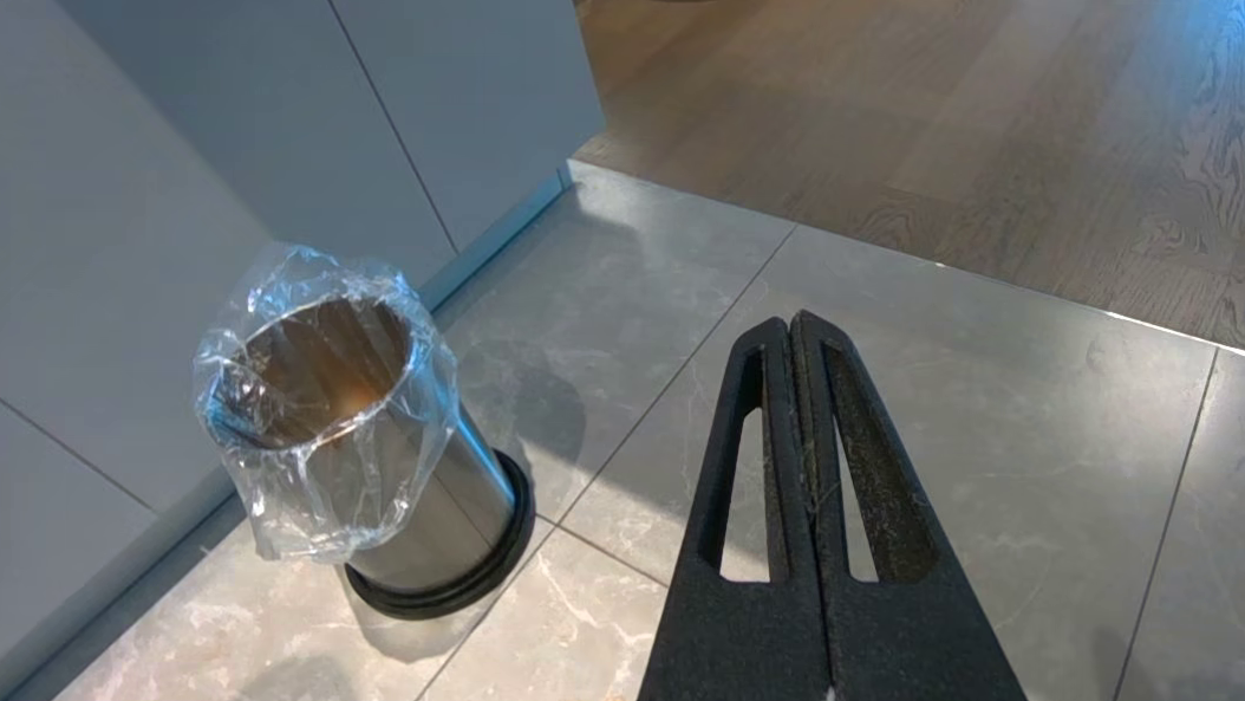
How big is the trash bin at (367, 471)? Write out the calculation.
Physical size ~ 39.6 cm
Opposite edges: (249, 274), (451, 611)
Size in the image = sqrt((451 - 249)**2 + (611 - 274)**2) = 393 px
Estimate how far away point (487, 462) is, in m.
0.81
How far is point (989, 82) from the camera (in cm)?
131.6
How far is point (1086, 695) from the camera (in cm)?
68.1
